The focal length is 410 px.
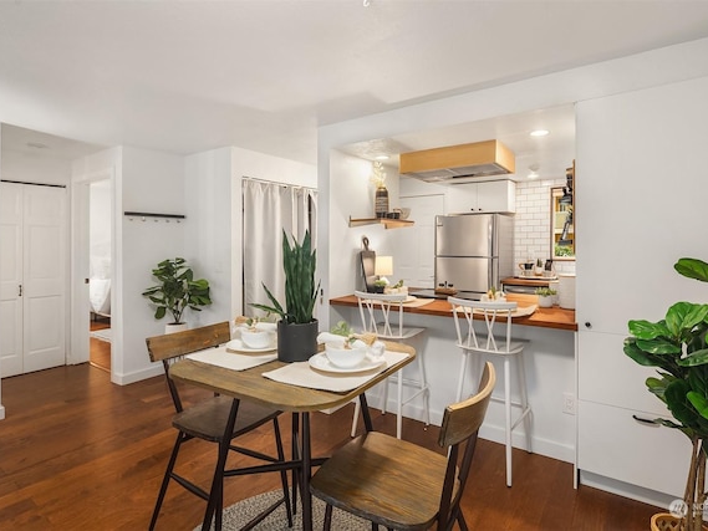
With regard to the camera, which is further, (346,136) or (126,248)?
(126,248)

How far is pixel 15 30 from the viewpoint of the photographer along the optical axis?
1935 millimetres

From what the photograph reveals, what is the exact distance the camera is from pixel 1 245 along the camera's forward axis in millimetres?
4262

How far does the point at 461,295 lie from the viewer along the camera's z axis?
4.65 metres

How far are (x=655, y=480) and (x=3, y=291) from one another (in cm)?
567

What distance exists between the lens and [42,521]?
2.03 m

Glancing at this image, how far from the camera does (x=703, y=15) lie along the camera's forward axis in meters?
1.77

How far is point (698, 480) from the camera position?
1.47 m

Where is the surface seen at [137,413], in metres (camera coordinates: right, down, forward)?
(-1.76, 1.21, 3.36)

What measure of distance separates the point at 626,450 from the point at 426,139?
2327mm

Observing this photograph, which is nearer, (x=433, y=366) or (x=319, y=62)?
(x=319, y=62)

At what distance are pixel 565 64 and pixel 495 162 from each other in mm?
906

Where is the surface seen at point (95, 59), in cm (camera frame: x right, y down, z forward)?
(-138, -110, 221)

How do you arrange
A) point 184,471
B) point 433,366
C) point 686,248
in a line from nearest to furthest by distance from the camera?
point 686,248
point 184,471
point 433,366

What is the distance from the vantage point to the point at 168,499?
85.6 inches

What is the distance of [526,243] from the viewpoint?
5210 millimetres

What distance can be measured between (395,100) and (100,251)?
5.59 m

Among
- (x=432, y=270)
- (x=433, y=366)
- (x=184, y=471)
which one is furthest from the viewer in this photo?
(x=432, y=270)

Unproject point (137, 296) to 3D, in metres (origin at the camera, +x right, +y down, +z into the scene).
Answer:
(-2.19, 0.31, 4.17)

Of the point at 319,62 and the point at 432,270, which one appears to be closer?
the point at 319,62

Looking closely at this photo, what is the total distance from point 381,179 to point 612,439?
2605 mm

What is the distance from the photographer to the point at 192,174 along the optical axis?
451 cm

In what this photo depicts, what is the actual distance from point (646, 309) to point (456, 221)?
2.94 meters
